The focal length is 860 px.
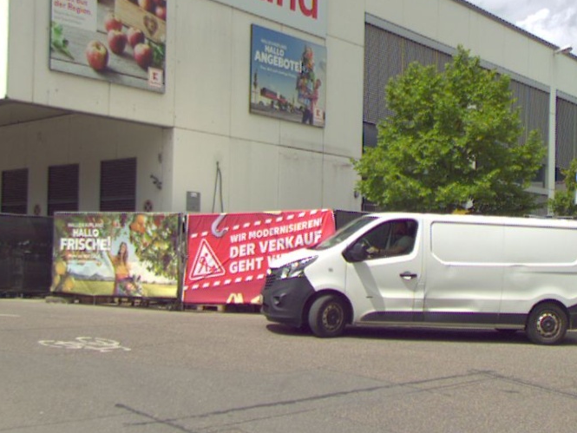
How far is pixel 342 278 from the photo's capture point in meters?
12.9

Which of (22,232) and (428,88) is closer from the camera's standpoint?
(22,232)

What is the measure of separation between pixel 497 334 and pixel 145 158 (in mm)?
12920

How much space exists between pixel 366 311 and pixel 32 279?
35.6 feet

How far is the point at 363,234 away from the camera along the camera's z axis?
1297cm

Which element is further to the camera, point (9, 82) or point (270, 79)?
point (270, 79)

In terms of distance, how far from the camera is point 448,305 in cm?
1315

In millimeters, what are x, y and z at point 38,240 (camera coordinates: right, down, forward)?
(-6090, 567, 20974)

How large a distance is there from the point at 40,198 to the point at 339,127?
32.5 feet

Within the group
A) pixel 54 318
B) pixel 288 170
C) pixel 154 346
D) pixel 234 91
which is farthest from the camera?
pixel 288 170

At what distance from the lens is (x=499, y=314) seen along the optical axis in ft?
43.3

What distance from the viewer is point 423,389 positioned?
866 centimetres

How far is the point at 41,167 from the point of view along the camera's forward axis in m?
27.3

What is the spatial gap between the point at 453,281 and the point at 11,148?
1948 centimetres

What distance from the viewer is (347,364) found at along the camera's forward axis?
1006 centimetres

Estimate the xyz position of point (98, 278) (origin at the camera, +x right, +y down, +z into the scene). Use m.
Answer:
(-4.17, 1.33, 18.93)

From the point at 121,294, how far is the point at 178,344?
7.86m

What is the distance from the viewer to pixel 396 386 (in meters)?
8.83

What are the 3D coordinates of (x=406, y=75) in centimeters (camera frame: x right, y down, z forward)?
(334, -385, 2459)

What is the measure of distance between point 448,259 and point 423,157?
963cm

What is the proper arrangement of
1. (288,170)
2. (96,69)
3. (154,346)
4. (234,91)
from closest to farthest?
(154,346) → (96,69) → (234,91) → (288,170)

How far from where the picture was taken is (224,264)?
17710 mm

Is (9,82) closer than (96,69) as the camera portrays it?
Yes
